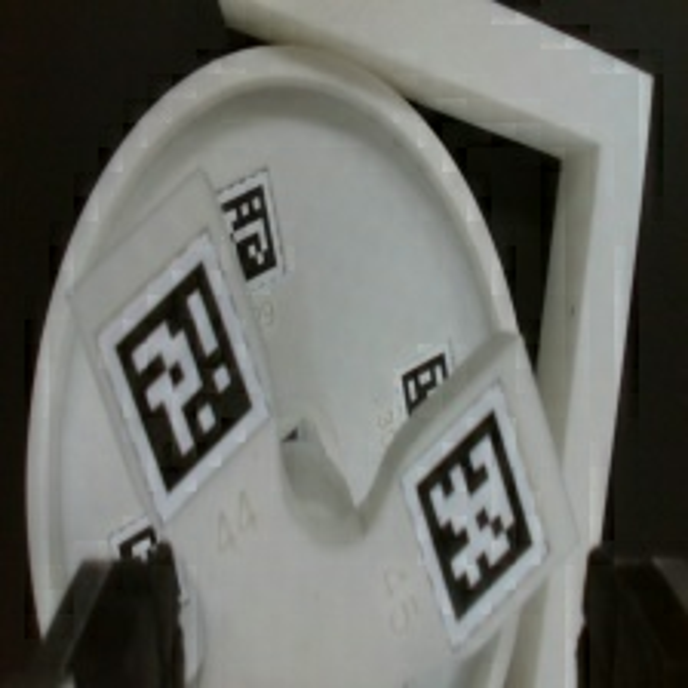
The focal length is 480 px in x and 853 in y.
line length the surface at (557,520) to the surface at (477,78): 108 millimeters
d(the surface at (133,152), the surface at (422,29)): 110 millimeters
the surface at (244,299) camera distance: 97 millimeters
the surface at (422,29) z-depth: 178 millimeters
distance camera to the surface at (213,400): 97 millimeters
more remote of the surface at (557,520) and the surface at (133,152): the surface at (133,152)
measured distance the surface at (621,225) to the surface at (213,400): 167 millimeters
